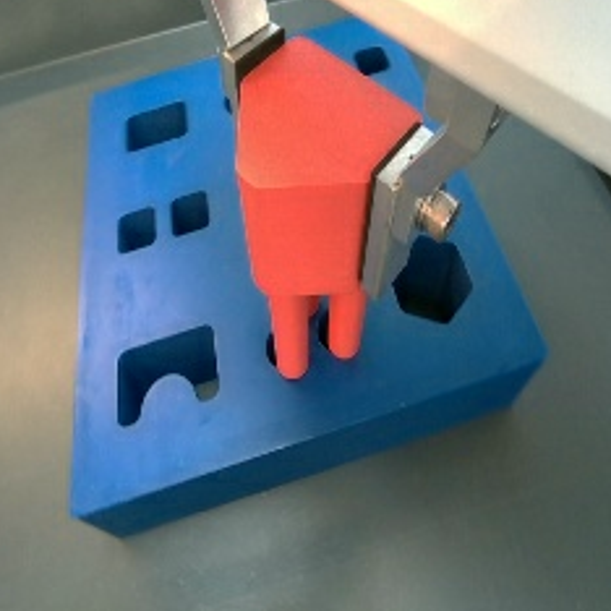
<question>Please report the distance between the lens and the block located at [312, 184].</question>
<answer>110 mm</answer>
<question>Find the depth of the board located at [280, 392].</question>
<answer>194 mm</answer>
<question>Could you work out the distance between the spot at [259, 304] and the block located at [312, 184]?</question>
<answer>109 mm</answer>
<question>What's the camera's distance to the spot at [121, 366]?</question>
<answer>207 mm</answer>
